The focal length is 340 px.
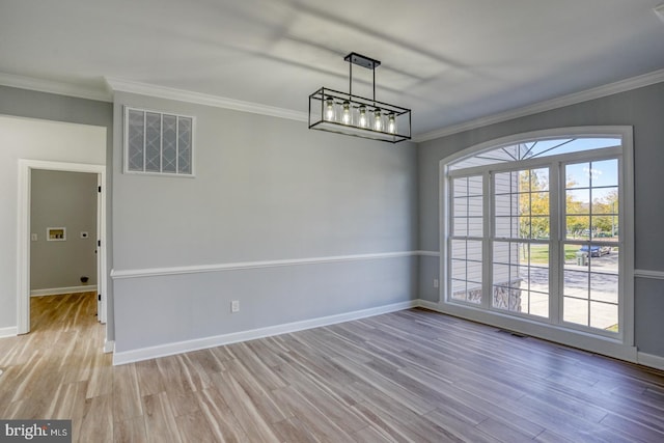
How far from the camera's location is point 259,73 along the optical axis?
3135 mm

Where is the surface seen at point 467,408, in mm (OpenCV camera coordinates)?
(1005, 1387, 2510)

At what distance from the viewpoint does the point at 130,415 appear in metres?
2.41

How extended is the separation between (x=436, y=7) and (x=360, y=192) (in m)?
2.87

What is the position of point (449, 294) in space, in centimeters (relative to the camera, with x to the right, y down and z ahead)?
(178, 110, 511)

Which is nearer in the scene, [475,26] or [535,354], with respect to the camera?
[475,26]

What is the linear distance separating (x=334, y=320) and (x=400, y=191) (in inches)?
87.4

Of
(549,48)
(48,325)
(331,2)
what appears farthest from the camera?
(48,325)

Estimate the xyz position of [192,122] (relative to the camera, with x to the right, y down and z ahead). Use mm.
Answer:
(-1501, -1060, 3635)

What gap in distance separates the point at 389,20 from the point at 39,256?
742cm

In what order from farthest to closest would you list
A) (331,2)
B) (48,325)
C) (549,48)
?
1. (48,325)
2. (549,48)
3. (331,2)

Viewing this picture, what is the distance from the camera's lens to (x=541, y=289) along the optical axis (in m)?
4.09

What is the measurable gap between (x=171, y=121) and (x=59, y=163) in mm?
2173

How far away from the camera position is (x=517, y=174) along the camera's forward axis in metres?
4.38

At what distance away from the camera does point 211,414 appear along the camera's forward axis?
2.44 m

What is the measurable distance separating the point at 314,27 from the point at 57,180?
6.51 meters

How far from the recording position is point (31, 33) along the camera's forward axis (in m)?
2.45

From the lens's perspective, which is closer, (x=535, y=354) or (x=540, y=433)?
(x=540, y=433)

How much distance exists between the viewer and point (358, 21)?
2314mm

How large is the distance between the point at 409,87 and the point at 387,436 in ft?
10.1

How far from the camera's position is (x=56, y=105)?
3.38m

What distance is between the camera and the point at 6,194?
13.6ft

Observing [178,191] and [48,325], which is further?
[48,325]
